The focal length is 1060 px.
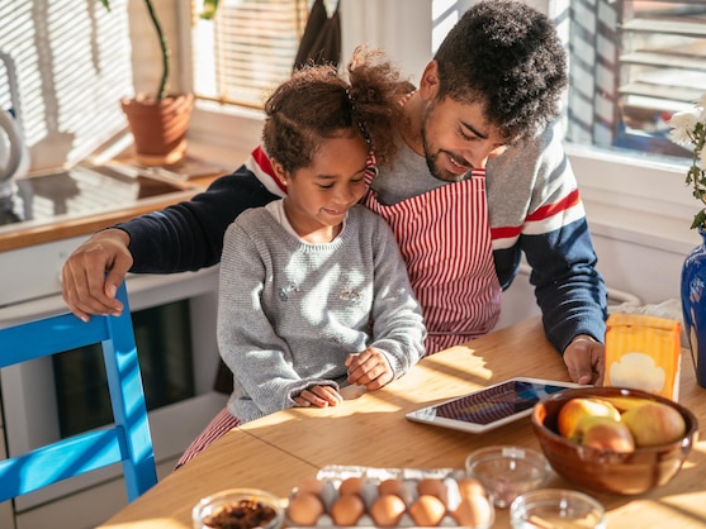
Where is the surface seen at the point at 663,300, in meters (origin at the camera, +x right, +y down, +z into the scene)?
(0.59, 0.07, 2.00)

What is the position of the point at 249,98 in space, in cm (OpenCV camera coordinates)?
(-29, -47, 297)

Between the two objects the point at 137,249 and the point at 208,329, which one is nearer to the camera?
the point at 137,249

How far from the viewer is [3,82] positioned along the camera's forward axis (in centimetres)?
267

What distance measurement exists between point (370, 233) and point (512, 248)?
27 centimetres

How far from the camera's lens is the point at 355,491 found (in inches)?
42.8

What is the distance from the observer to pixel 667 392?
137 centimetres

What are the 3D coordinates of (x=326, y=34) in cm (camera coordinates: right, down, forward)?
(-6, -54, 248)

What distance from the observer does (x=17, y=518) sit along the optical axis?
2.28 metres

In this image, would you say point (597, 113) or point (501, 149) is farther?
point (597, 113)

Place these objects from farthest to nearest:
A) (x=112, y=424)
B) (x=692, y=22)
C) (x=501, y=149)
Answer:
(x=112, y=424), (x=692, y=22), (x=501, y=149)

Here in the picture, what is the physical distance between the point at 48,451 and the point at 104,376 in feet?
3.51

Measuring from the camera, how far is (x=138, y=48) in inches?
116

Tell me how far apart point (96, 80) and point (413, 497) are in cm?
209

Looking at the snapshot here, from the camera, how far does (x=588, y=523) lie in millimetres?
1101

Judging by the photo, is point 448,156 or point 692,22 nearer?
point 448,156

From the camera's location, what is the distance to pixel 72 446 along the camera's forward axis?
142 centimetres

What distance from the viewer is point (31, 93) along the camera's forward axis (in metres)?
2.77

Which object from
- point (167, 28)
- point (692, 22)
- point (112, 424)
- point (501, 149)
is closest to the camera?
point (501, 149)

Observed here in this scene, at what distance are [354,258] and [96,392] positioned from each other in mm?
980

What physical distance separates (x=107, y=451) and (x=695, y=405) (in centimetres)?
81

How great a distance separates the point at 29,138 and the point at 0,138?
345mm

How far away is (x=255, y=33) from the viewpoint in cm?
290
